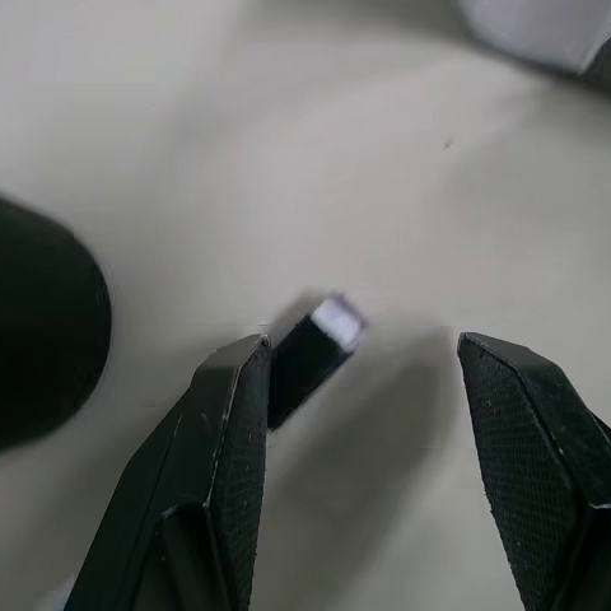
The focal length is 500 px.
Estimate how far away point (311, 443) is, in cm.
11.0
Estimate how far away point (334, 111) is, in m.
0.121
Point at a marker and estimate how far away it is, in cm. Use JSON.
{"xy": [312, 349], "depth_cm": 10.9}
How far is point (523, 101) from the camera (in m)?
0.113
